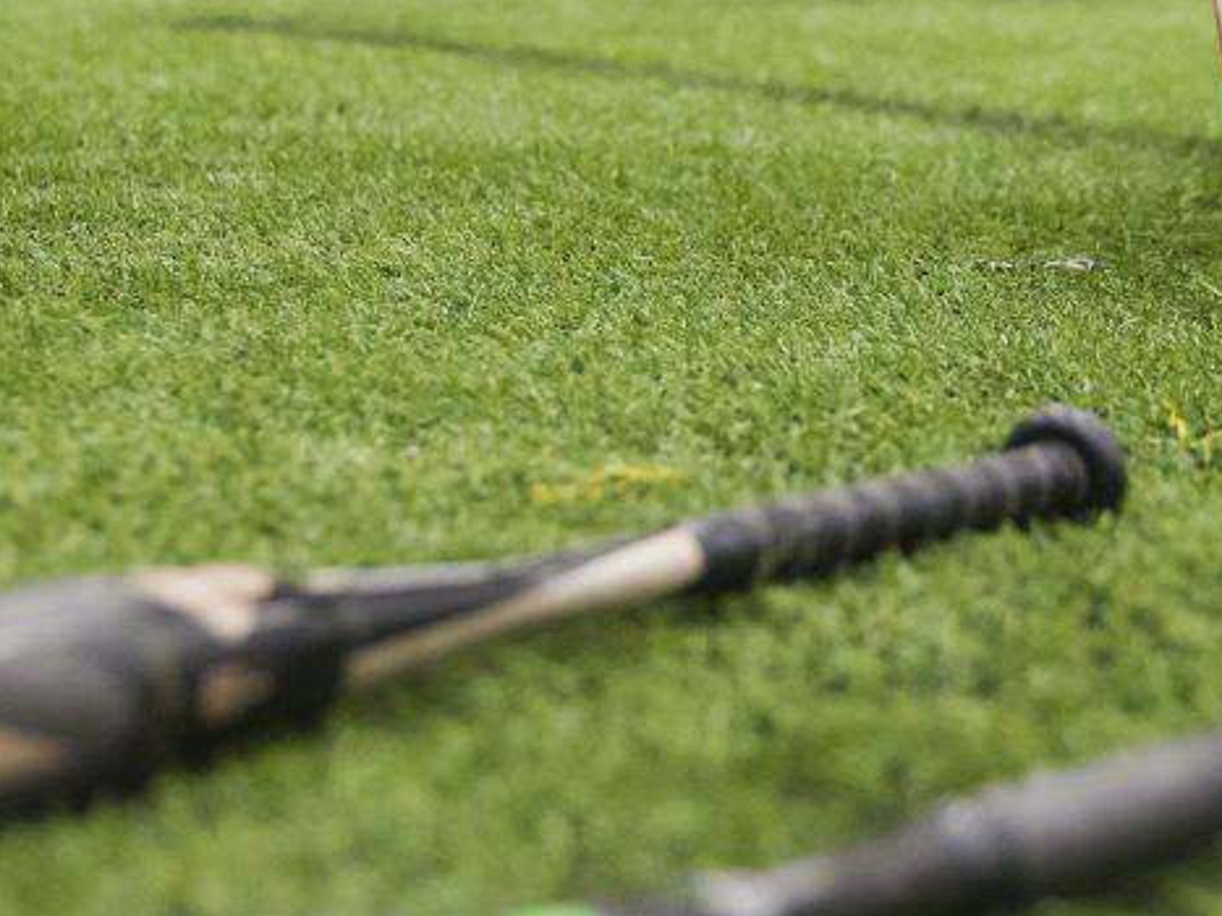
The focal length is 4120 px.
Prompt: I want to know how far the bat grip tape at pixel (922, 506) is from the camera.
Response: ~63.8 in.

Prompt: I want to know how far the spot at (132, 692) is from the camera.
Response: ~54.3 in.

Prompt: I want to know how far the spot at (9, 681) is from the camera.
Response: ~53.5 in.

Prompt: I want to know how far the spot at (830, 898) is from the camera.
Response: ~50.8 in.

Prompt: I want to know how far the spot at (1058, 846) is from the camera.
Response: ~52.5 in.

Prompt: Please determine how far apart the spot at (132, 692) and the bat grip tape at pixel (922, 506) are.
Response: ~14.2 in.

